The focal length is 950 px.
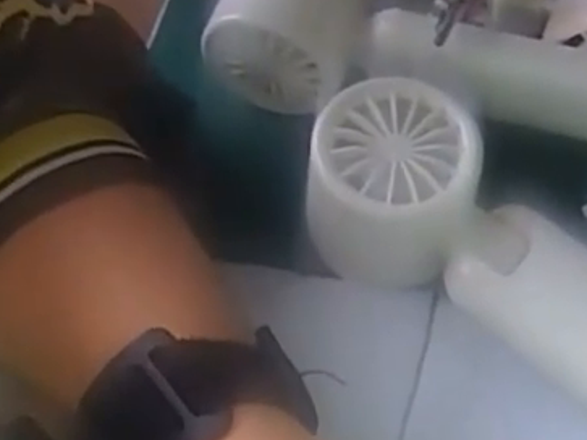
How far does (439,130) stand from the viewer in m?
0.30

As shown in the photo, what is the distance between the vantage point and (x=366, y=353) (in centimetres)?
31.5

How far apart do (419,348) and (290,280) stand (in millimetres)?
50

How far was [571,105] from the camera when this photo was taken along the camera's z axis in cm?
33.9

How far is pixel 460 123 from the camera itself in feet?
1.00

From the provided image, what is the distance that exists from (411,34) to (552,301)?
112 mm

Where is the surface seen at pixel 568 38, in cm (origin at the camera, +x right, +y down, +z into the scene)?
(9.9, -6.5, 33.5)

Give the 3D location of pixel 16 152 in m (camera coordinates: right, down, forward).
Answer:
(-0.082, -0.020, 0.290)

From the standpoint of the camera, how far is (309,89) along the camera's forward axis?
36.3 cm

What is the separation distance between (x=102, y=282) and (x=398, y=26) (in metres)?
0.15

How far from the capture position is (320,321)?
0.32 metres

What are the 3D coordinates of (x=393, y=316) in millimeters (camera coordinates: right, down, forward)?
(34, 32, 323)

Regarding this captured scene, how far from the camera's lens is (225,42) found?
1.159 ft

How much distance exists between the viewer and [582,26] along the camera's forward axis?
33.1 cm

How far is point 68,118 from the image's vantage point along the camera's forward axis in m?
0.30
